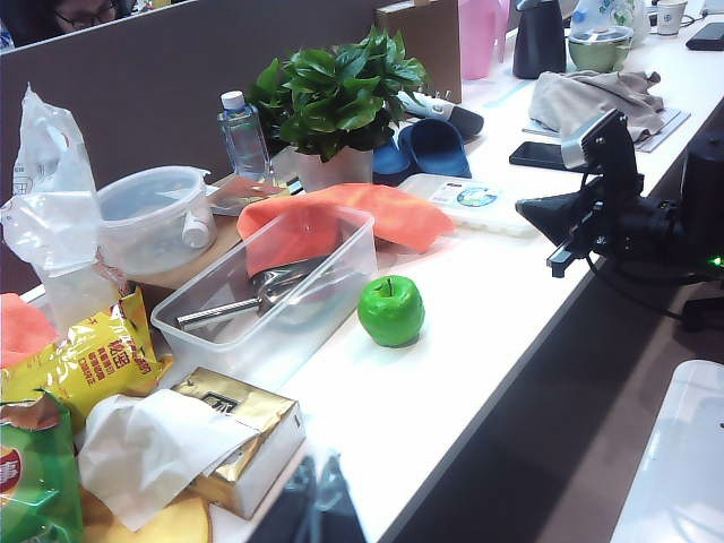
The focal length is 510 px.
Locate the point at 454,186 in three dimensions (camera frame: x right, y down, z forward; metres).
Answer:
(0.140, -0.147, 0.869)

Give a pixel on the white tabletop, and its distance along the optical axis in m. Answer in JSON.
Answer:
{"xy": [497, 294], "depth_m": 0.670}

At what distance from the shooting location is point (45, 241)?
0.46 metres

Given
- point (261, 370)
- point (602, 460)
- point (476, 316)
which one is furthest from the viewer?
point (602, 460)

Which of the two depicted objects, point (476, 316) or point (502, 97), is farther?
point (502, 97)

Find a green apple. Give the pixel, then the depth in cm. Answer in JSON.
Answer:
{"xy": [390, 309], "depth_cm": 57.3}

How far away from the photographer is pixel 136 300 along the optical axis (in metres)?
0.56

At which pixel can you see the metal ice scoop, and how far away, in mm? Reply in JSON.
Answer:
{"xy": [263, 290], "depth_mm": 673}

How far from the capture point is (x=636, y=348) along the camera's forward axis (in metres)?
1.55

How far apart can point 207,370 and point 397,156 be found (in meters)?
0.61

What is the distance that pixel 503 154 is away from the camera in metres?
1.01

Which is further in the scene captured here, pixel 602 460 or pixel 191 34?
pixel 602 460

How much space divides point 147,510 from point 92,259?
0.787 feet

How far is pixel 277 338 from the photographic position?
0.57 metres

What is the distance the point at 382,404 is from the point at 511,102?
937mm

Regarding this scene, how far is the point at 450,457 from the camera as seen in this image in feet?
1.64

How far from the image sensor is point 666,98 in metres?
1.14

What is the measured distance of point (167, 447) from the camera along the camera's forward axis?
46.7 cm

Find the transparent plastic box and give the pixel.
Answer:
(329,304)

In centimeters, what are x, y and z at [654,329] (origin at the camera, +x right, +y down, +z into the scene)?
(87.8, 17.7, 160.4)

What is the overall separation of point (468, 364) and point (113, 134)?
63.1 cm
